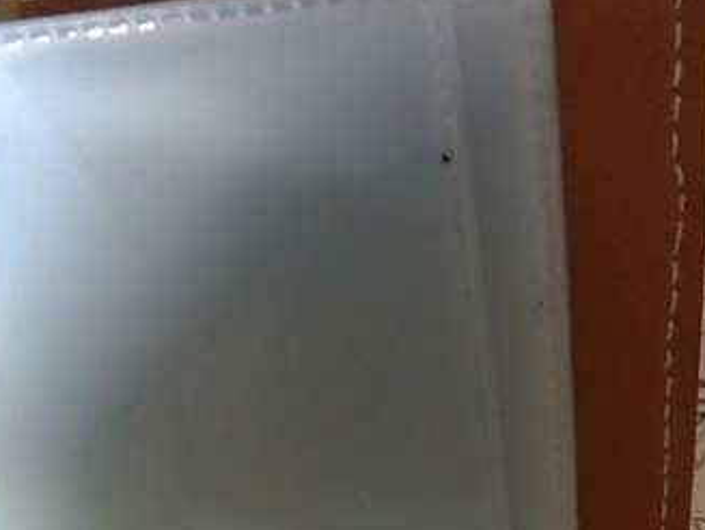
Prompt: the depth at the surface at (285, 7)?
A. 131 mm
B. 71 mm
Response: B.

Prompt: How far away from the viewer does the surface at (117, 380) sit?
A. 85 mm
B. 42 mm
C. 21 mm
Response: A.

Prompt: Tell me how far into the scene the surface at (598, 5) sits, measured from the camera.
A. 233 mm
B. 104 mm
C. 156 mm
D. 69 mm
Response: D.

